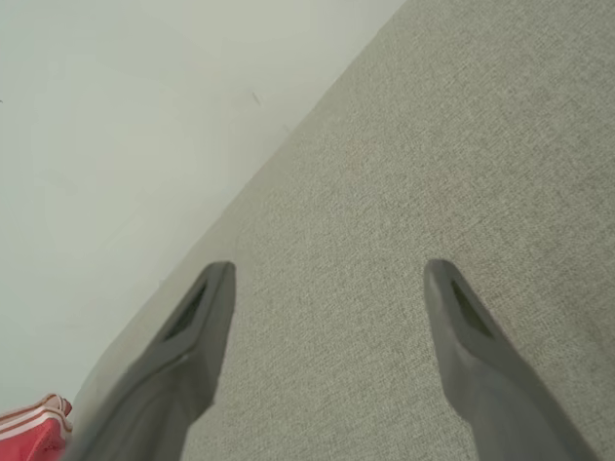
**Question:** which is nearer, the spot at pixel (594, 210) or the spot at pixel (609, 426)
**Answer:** the spot at pixel (609, 426)

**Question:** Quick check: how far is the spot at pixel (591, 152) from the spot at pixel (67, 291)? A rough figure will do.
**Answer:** roughly 82 cm

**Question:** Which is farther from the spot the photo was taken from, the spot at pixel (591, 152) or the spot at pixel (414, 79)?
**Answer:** the spot at pixel (414, 79)

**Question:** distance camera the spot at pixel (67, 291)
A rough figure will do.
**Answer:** roughly 80 cm

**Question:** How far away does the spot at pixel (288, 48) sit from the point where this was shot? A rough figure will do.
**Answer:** roughly 54 cm

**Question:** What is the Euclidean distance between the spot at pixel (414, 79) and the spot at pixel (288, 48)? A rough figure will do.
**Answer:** roughly 31 cm

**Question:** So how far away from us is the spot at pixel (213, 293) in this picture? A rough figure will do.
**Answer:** roughly 10 cm

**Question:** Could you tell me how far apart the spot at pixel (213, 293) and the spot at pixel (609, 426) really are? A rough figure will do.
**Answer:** roughly 12 cm

